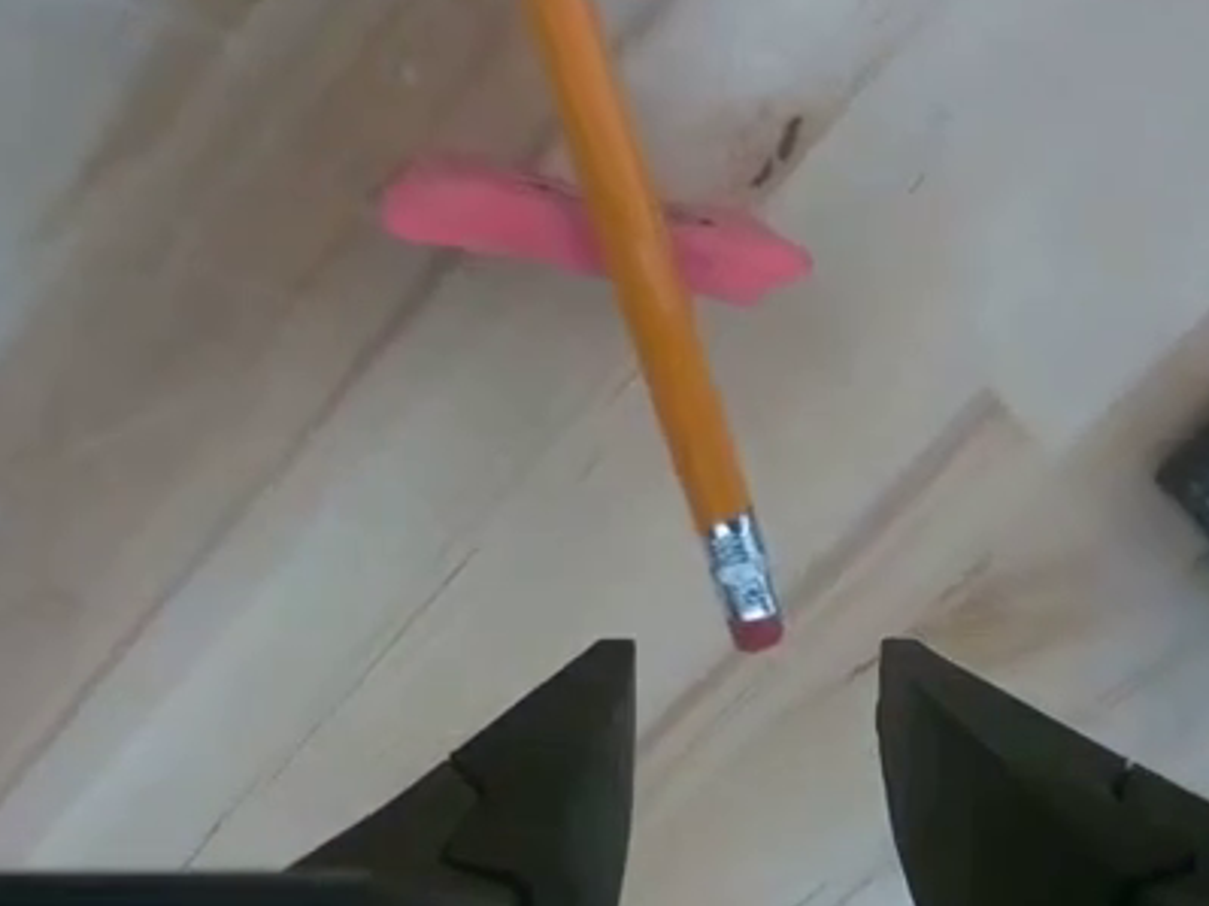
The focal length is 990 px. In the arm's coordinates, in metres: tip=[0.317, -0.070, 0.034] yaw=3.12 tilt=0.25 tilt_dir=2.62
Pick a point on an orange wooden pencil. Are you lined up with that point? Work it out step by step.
Orange wooden pencil: pixel (622, 210)
Going straight down, the gripper lands at: (664, 482)
Gap right in the picture ≈ -0.011 m
Gap up in the picture ≈ 0.047 m
Picture right, in the arm's axes = (cos(yaw), sin(yaw)) = (cos(3.12), sin(3.12)) = (-1.000, 0.022)
Picture up, in the arm's axes = (-sin(yaw), cos(yaw)) = (-0.022, -1.000)
Move = gap right × picture right + gap up × picture up = -0.011 × (-1.000, 0.022) + 0.047 × (-0.022, -1.000) = (0.010, -0.047) m
Goal = tip + move = (0.317, -0.070) + (0.010, -0.047) = (0.327, -0.117) m
Length of the move = √(0.010² + (-0.047)²) = 0.048 m
Lined up (within 0.02 m)? 0.048 ≥ 0.02, so no
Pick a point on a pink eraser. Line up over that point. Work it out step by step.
Pink eraser: pixel (474, 207)
Going straight down, the gripper lands at: (664, 482)
Gap right in the picture ≈ -0.026 m
Gap up in the picture ≈ 0.045 m
Picture right, in the arm's axes = (cos(yaw), sin(yaw)) = (cos(3.12), sin(3.12)) = (-1.000, 0.022)
Picture up, in the arm's axes = (-sin(yaw), cos(yaw)) = (-0.022, -1.000)
Move = gap right × picture right + gap up × picture up = -0.026 × (-1.000, 0.022) + 0.045 × (-0.022, -1.000) = (0.025, -0.046) m
Goal = tip + move = (0.317, -0.070) + (0.025, -0.046) = (0.342, -0.116) m
Length of the move = √(0.025² + (-0.046)²) = 0.052 m
Lined up to begin with (within 0.02 m)? 0.052 ≥ 0.02, so no
